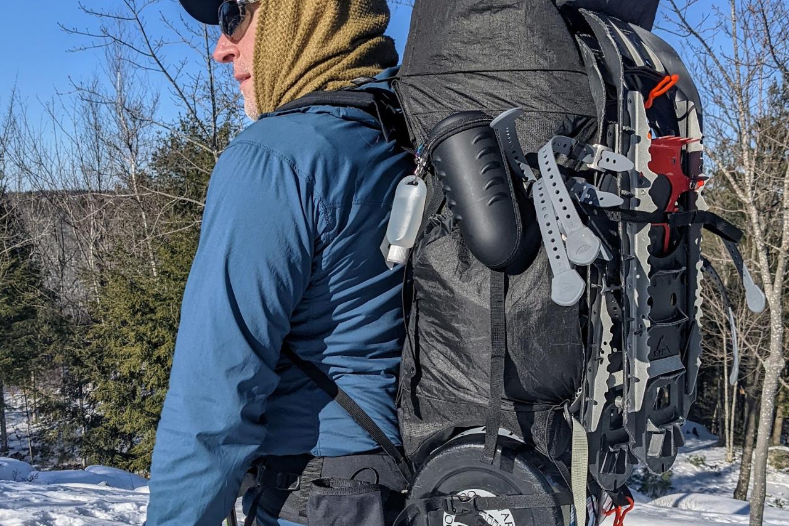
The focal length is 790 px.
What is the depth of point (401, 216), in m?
1.42
